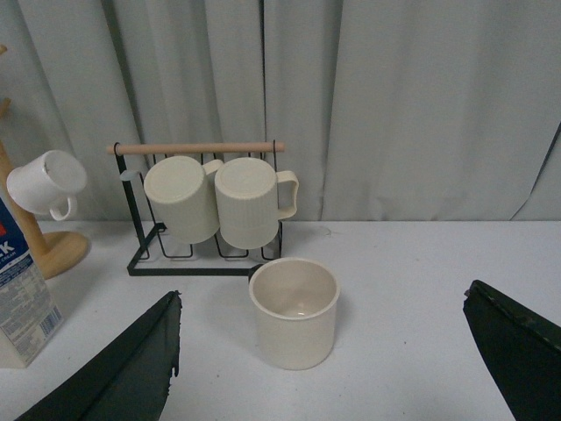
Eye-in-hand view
I want to know how far the cup at pixel [294, 291] is from the camera. (in cm) 42 cm
Tell me if the cup at pixel [294, 291] is wider than 10 cm. (Y/N) N
Let me know the length of the cup at pixel [294, 291]. (in cm) 12 cm
I'd like the distance from the camera to the white mug at pixel [246, 181]. (in cm) 42 cm
What distance is there between the white mug at pixel [246, 181] and the cup at pixel [294, 291], in cm? 14 cm
